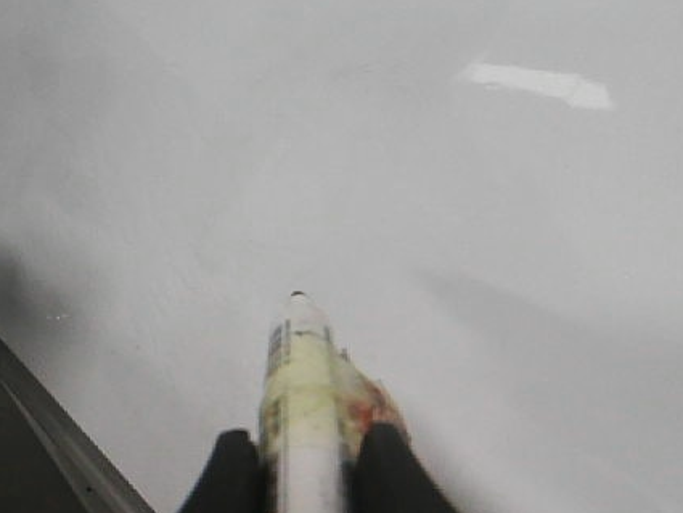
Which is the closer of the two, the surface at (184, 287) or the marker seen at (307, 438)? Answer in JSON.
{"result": "marker seen at (307, 438)"}
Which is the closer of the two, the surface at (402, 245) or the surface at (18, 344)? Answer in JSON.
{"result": "surface at (402, 245)"}
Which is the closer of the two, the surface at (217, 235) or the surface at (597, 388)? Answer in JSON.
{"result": "surface at (597, 388)"}
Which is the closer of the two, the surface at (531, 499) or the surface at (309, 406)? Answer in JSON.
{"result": "surface at (309, 406)"}
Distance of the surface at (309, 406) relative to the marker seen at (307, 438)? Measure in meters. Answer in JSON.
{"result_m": 0.009}
